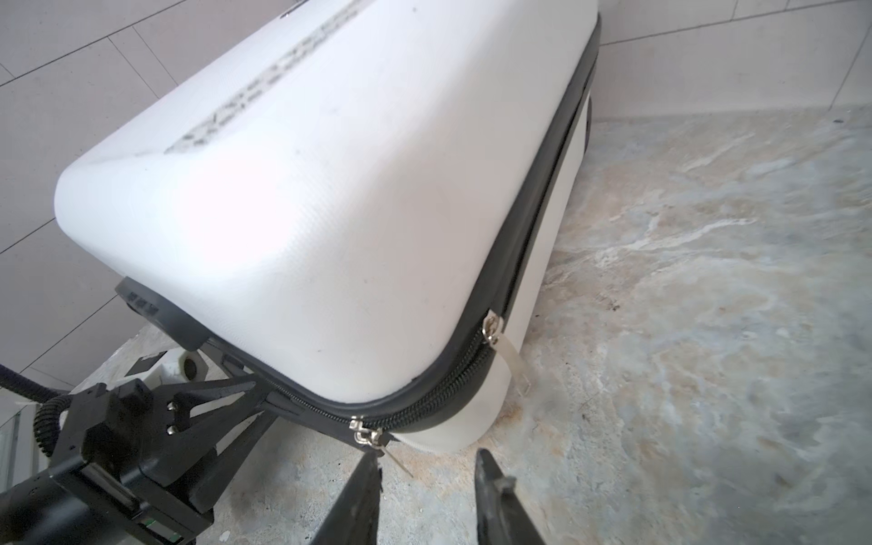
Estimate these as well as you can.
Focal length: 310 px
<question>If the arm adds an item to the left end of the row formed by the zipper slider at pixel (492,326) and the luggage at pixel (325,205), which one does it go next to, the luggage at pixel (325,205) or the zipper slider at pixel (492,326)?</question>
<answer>the luggage</answer>
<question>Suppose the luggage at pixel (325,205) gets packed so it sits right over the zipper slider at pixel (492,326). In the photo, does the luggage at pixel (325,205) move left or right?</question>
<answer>right</answer>
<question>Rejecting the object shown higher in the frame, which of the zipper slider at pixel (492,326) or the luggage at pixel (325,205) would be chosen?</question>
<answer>the zipper slider</answer>
